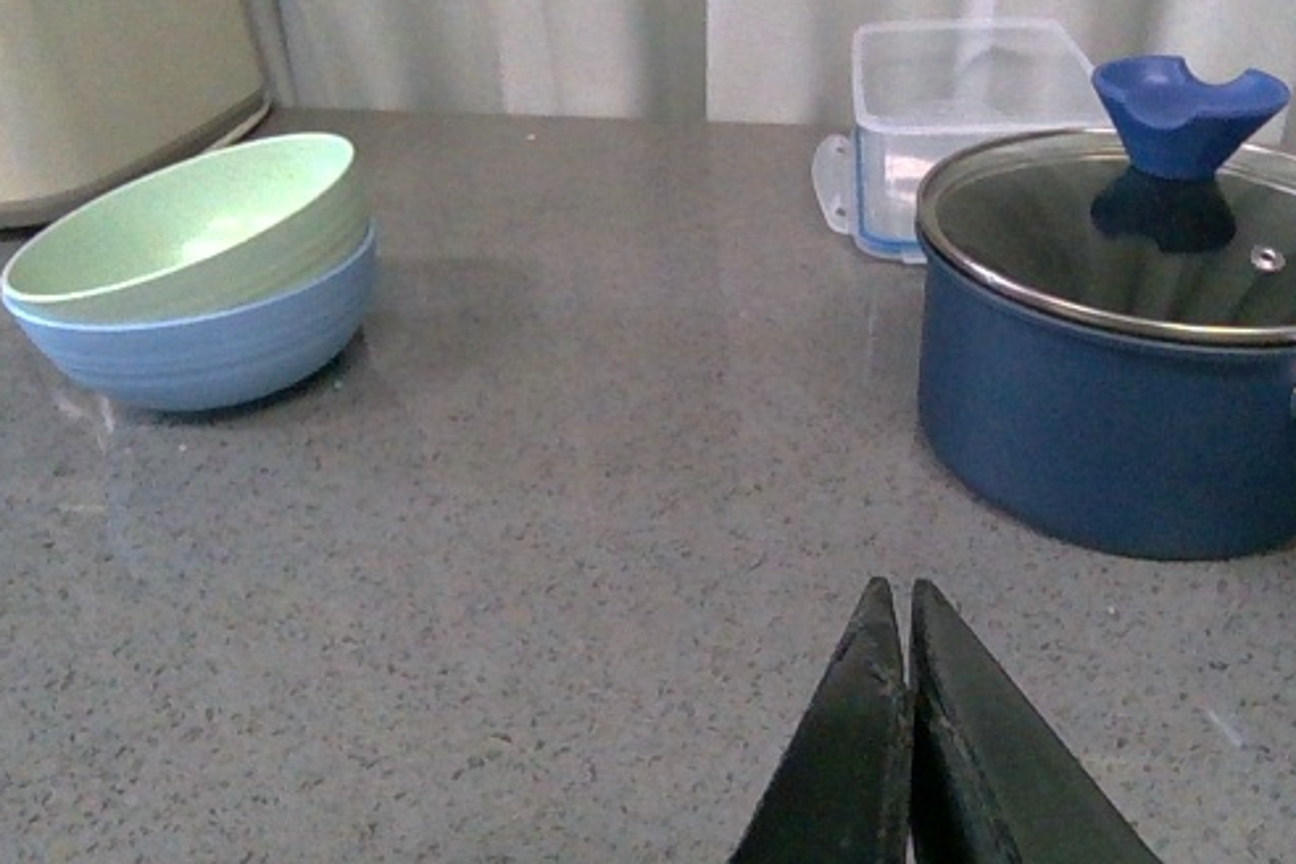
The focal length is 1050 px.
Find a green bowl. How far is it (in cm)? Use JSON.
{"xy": [254, 198], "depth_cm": 47.8}
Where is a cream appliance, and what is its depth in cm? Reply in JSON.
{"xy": [104, 61], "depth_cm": 59.1}
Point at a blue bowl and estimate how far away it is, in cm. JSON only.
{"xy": [238, 356], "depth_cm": 39.2}
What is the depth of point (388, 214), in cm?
61.1
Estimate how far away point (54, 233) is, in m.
0.427
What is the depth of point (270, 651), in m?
0.314
